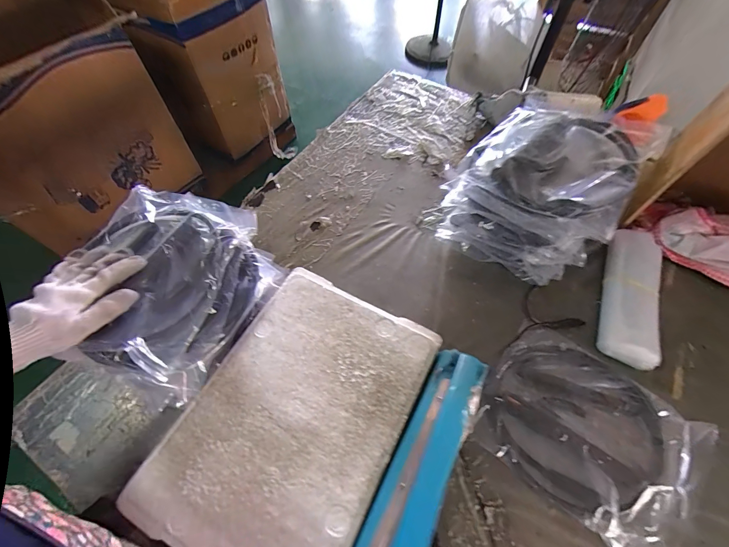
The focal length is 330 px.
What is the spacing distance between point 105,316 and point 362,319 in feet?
1.15

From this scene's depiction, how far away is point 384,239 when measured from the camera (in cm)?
70.7

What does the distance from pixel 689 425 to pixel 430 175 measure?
0.64m

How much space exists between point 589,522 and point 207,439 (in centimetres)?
52.5

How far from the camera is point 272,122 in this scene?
1.77 metres

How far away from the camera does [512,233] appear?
1.909ft

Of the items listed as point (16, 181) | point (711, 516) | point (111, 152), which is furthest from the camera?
point (111, 152)

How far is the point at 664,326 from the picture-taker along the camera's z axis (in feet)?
1.95

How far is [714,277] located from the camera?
2.060 feet

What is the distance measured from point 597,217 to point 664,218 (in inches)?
9.17

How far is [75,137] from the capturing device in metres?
1.17

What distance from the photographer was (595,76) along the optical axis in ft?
5.00

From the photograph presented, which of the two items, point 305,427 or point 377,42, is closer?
point 305,427

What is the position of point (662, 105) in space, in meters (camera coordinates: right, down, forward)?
(0.556, -0.314, 0.618)

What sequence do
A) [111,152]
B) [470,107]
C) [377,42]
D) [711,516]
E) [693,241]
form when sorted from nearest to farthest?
[711,516], [693,241], [470,107], [111,152], [377,42]

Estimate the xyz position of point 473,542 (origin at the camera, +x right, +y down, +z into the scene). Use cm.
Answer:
(14.7, 36.1, 44.8)

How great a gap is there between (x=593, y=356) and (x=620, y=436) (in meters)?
0.13

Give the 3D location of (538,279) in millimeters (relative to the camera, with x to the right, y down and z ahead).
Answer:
(317, 11, 607)

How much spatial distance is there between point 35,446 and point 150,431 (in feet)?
0.55

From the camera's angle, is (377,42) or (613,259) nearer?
(613,259)

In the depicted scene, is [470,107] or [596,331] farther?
[470,107]

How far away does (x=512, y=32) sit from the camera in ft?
4.59

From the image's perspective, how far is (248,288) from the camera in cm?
54.2
